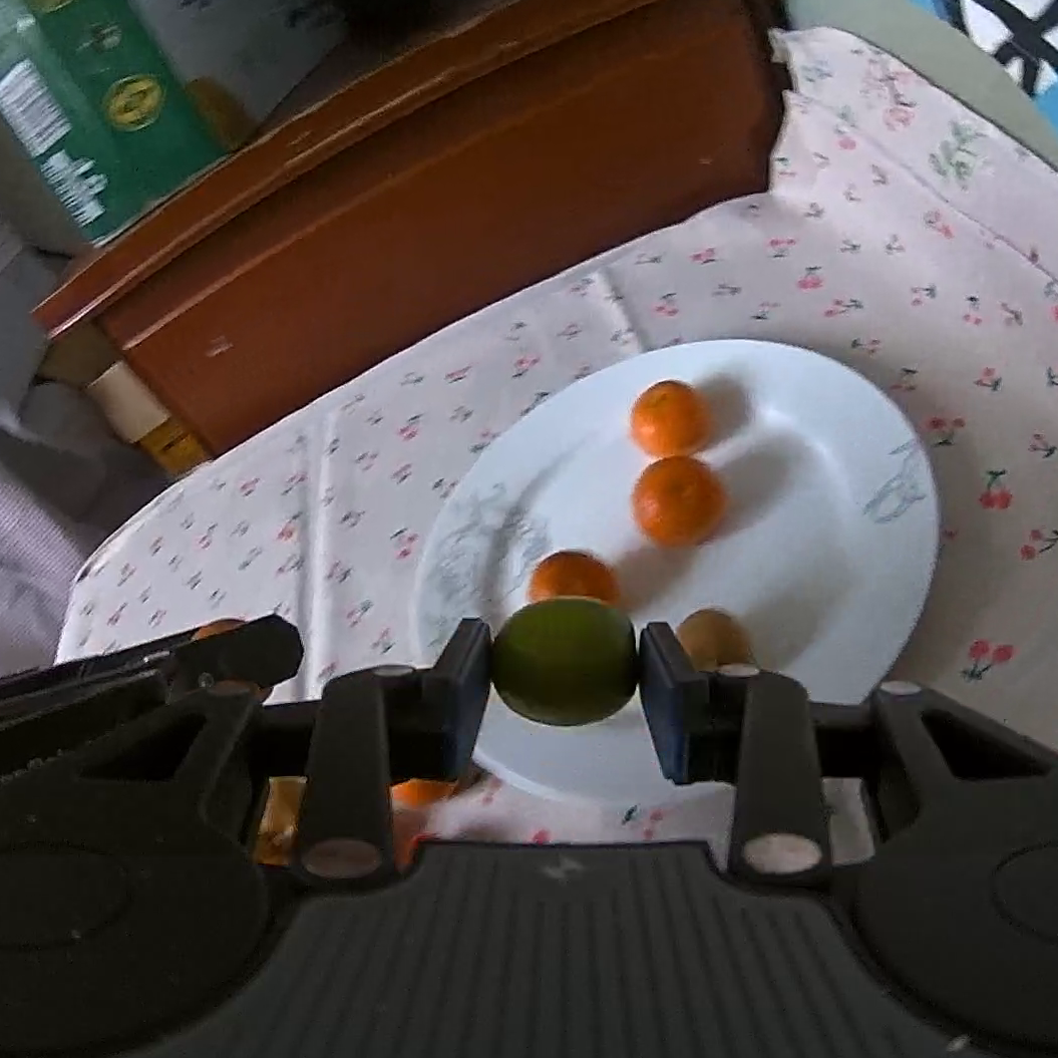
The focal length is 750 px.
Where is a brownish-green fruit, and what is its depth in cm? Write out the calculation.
Position in the image: (568, 655)
Opposite edges: (564, 598), (564, 725)
Apparent span = 725 − 598 = 127 px
Actual span ≈ 2.4 cm
Distance from the camera = focal length × actual span ÷ apparent span = 750 × 2.4 ÷ 127 = 14.2 cm
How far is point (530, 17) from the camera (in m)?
0.319
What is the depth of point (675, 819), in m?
0.207
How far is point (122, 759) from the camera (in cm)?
6.9
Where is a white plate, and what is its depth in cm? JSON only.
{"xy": [823, 551], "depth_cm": 24.5}
